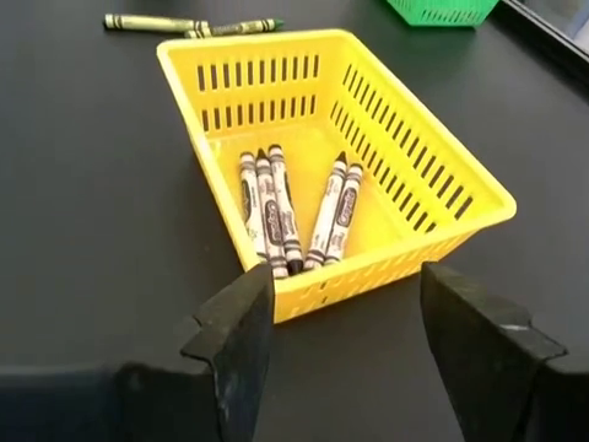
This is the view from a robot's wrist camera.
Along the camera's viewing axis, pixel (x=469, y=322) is 8cm out.
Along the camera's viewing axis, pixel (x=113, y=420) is 4cm out.
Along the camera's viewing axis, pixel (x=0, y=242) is 18cm out.
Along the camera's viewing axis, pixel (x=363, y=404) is 16cm out.
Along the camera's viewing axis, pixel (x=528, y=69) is 37cm out.
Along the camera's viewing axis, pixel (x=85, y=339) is 16cm out.
